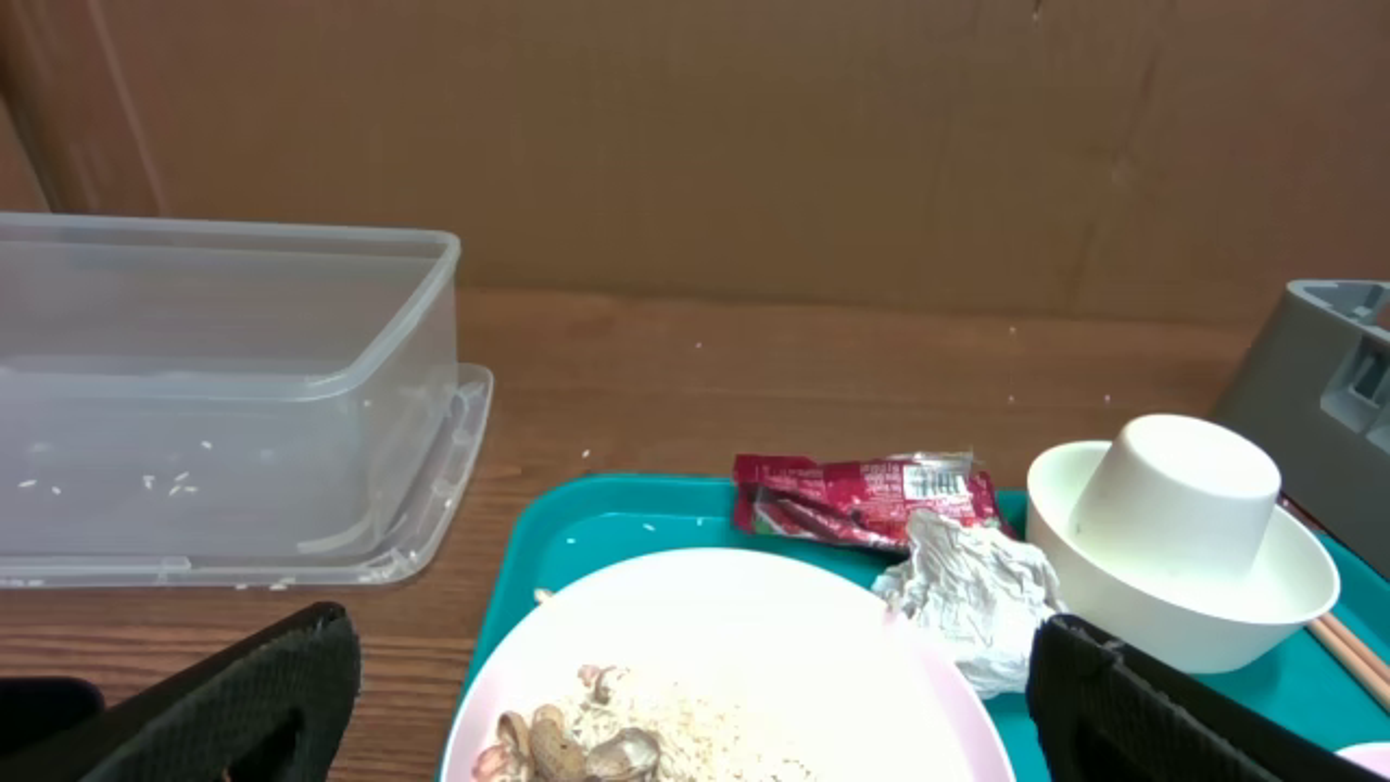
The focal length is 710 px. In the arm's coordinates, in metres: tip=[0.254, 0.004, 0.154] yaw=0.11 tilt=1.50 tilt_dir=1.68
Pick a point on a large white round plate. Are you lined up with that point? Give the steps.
Large white round plate: at (702, 611)
Where the gripper would land if it went straight down: below the image
Error right in the image ≈ 0.012 m
Error up in the image ≈ 0.143 m
Image right, in the arm's axes = (cos(yaw), sin(yaw)) = (cos(0.11), sin(0.11)) = (0.994, 0.110)
Image up, in the arm's axes = (-sin(yaw), cos(yaw)) = (-0.110, 0.994)
Move = error right × image right + error up × image up = 0.012 × (0.994, 0.110) + 0.143 × (-0.110, 0.994) = (-0.004, 0.143) m
New position = tip + move = (0.254, 0.004) + (-0.004, 0.143) = (0.250, 0.147) m
Length of the move = √((-0.004)² + 0.143²) = 0.143 m
Lined up (within 0.02 m)? 0.143 ≥ 0.02, so no
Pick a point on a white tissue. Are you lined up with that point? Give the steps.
White tissue: at (978, 594)
Where the gripper would land if it went straight down: below the image
Error right in the image ≈ 0.120 m
Error up in the image ≈ 0.137 m
Image right, in the arm's axes = (cos(yaw), sin(yaw)) = (cos(0.11), sin(0.11)) = (0.994, 0.110)
Image up, in the arm's axes = (-sin(yaw), cos(yaw)) = (-0.110, 0.994)
Move = error right × image right + error up × image up = 0.120 × (0.994, 0.110) + 0.137 × (-0.110, 0.994) = (0.104, 0.149) m
New position = tip + move = (0.254, 0.004) + (0.104, 0.149) = (0.358, 0.153) m
Length of the move = √(0.104² + 0.149²) = 0.182 m
Lined up (within 0.02 m)? 0.182 ≥ 0.02, so no
